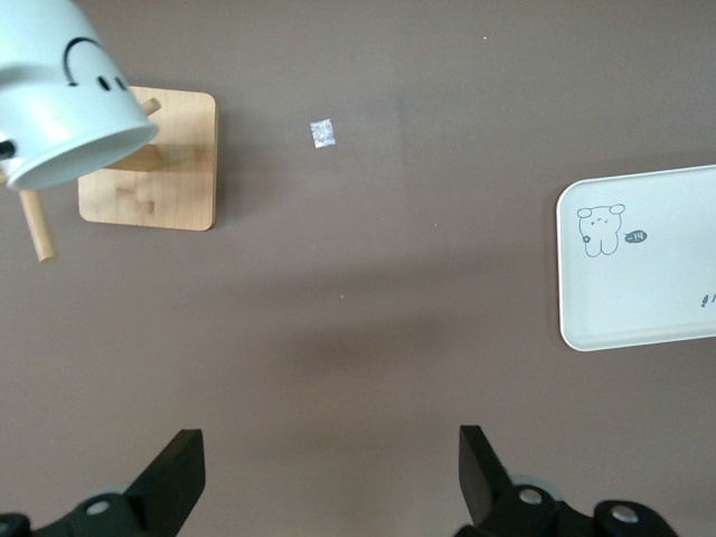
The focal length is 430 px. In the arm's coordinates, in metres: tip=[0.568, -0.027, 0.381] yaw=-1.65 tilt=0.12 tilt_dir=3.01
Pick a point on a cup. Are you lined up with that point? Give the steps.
Cup: pixel (73, 120)
Spot straight below the gripper: (354, 259)
Error right in the picture: about -0.151 m
Error up in the picture: about 0.132 m
Picture right, in the arm's axes = (cos(yaw), sin(yaw)) = (cos(-1.65), sin(-1.65)) = (-0.079, -0.997)
Picture up, in the arm's axes = (-sin(yaw), cos(yaw)) = (0.997, -0.079)
Move = error right * picture right + error up * picture up = -0.151 * (-0.079, -0.997) + 0.132 * (0.997, -0.079) = (0.144, 0.140) m
Goal = tip + move = (0.568, -0.027) + (0.144, 0.140) = (0.712, 0.113) m
Distance to move = sqrt(0.144^2 + 0.140^2) = 0.201 m
Lined up (within 0.02 m)? 0.201 >= 0.02, so no
